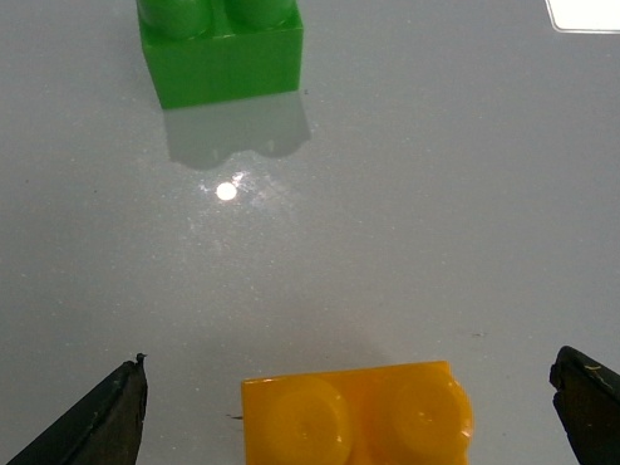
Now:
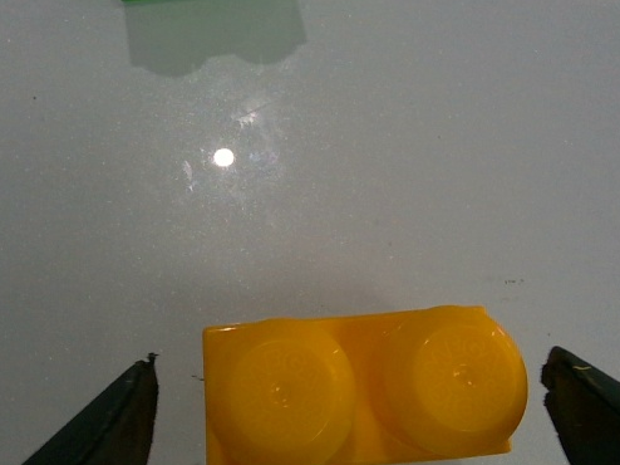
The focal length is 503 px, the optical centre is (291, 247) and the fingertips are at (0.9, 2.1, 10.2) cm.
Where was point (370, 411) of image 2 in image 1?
[364, 440]
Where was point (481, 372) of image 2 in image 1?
[438, 412]
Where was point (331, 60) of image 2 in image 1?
[330, 154]
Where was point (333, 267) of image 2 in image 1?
[335, 323]
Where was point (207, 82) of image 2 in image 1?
[230, 173]
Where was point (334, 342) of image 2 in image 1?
[336, 391]
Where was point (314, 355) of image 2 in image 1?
[323, 401]
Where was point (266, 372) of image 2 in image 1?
[291, 414]
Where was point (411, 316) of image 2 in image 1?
[392, 370]
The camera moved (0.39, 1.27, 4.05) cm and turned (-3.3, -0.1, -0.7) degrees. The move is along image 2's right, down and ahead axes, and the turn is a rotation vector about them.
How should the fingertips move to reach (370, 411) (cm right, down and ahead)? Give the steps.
Same point in image 1: (364, 440)
Lens distortion: small
Without the rotation = (364, 440) rotated by (3.3, 0.1, 0.7) degrees = (361, 408)
Shift in x = 361 - 370 = -9 px, too small to triangulate
Depth by eye ≈ 9.6 cm
Right of the camera = (x - centre x) * depth / focal length = (370 - 291) * 9.6 / 503 = 1.5 cm
Down from the camera = (y - centre y) * depth / focal length = (411 - 247) * 9.6 / 503 = 3.1 cm
From the fingertips = (right, down, depth) - fingertips = (1.5, 3.1, 9.6) - (0.9, 2.1, 10.2) = (0.6, 1.0, -0.6) cm
Between the fingers? yes
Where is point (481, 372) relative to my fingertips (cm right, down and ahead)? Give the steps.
Same point in image 1: (438, 412)
Lens distortion: small
Without the rotation = (438, 412) rotated by (3.3, 0.1, 0.7) degrees = (435, 382)
Shift in x = 435 - 481 = -46 px
Pixels from centre = 435 - 291 = 144 px
Depth = (focal length * move right - pixels from centre * move ahead) / shift = (503 * 0.39 - 144 * 4.05) / (-46) = (196.17 - 583.2) / (-46) = -387.03 / (-46) = 8.4 cm
Right of the camera = (x - centre x) * depth / focal length = (481 - 291) * 8.4 / 503 = 3.2 cm
Down from the camera = (y - centre y) * depth / focal length = (372 - 247) * 8.4 / 503 = 2.1 cm
From the fingertips = (right, down, depth) - fingertips = (3.2, 2.1, 8.4) - (0.9, 2.1, 10.2) = (2.3, 0.0, -1.8) cm
Between the fingers? maybe
